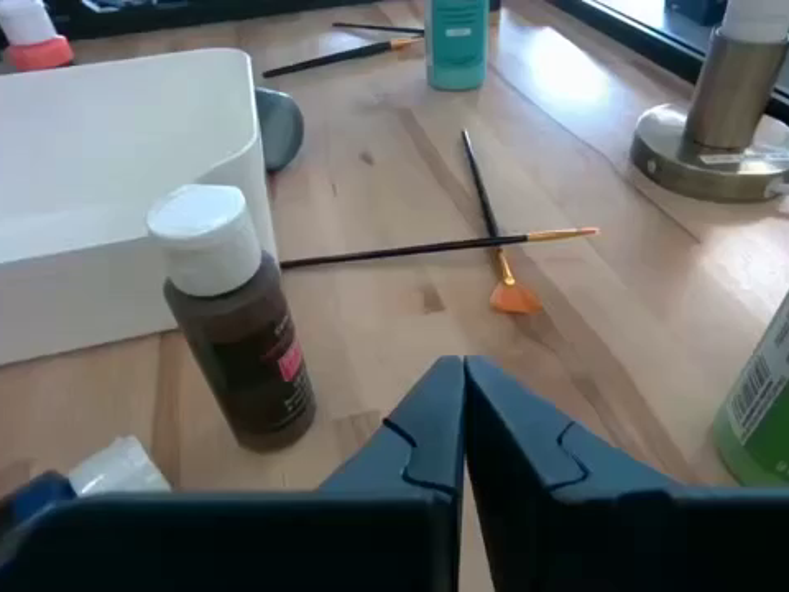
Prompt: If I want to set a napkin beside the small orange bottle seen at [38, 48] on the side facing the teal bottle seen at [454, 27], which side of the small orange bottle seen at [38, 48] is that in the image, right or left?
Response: right

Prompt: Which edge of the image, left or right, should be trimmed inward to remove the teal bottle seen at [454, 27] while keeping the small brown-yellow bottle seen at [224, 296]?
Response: right

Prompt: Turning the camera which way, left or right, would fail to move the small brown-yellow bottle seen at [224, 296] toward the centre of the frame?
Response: right

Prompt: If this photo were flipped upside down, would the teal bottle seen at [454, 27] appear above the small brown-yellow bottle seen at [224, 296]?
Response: no

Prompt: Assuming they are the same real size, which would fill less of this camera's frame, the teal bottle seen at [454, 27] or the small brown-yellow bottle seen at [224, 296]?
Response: the teal bottle

